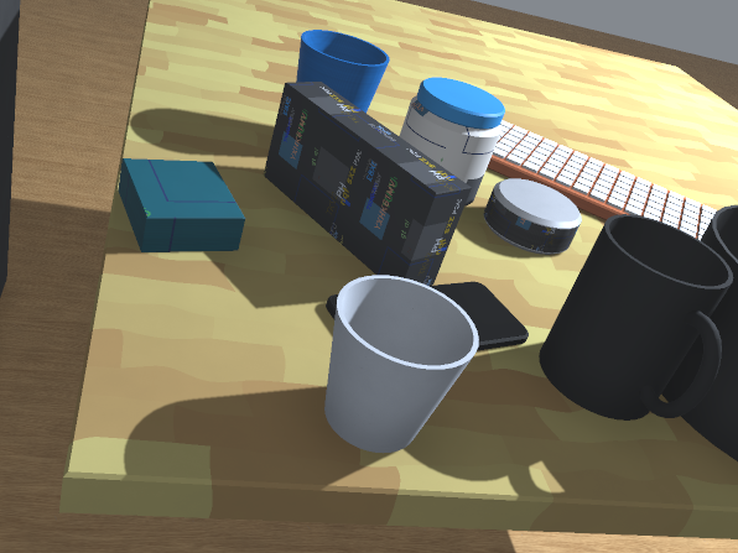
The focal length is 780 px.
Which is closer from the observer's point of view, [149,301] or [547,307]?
[149,301]

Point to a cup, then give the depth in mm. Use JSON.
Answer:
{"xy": [384, 385], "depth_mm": 408}

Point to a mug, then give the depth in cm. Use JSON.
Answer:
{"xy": [637, 321], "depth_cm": 49.5}

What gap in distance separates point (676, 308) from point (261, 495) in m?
0.273

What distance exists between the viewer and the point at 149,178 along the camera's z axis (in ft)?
1.857

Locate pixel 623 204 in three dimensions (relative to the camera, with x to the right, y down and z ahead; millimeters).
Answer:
(264, -75, 816)

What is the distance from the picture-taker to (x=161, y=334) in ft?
1.561

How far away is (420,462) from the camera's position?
0.450 m

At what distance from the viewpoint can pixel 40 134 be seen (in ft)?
6.850

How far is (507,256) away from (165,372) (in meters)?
0.344

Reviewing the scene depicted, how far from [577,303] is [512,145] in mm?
383

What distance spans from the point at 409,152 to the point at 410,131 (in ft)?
0.409

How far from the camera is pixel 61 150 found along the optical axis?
6.722ft

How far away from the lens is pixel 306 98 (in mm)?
621

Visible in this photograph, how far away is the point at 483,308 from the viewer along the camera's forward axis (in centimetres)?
58.9

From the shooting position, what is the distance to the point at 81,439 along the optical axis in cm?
39.4

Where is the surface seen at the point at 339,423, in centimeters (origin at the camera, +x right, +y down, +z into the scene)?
(-1.7, 8.3, 44.3)

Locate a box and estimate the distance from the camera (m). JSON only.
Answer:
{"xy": [364, 183], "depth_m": 0.590}

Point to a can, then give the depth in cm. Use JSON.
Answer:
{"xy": [531, 217], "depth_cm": 68.7}

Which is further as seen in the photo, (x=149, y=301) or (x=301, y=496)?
(x=149, y=301)
